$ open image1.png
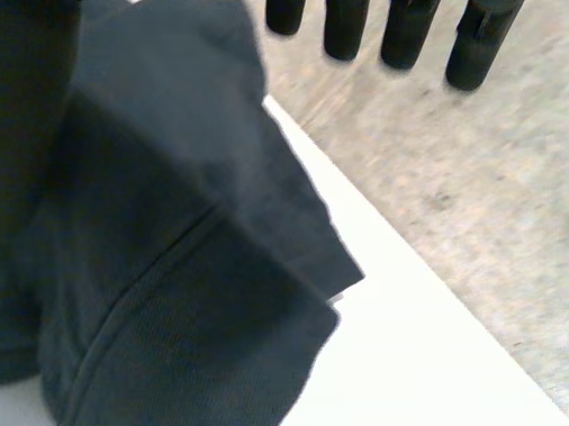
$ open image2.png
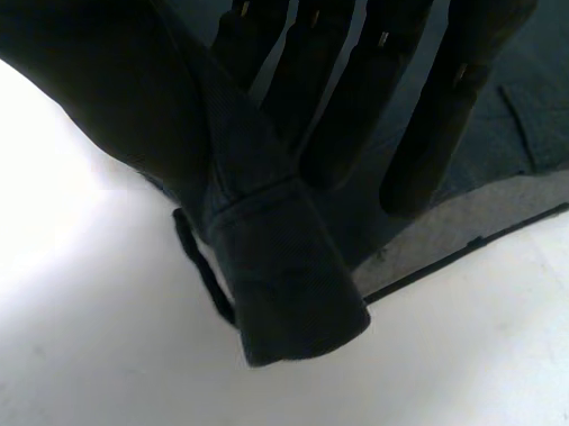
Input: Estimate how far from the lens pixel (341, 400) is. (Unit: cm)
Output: 16.8
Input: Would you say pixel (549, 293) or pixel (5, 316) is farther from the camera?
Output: pixel (549, 293)
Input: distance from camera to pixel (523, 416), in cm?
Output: 19.2
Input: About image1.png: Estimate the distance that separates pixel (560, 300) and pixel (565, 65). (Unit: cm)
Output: 26.9
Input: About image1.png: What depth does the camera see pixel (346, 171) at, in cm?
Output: 63.0
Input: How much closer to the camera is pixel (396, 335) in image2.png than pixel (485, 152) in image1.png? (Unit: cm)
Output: 36.1
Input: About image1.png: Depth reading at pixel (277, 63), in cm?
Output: 66.3
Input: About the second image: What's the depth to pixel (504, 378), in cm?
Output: 19.5
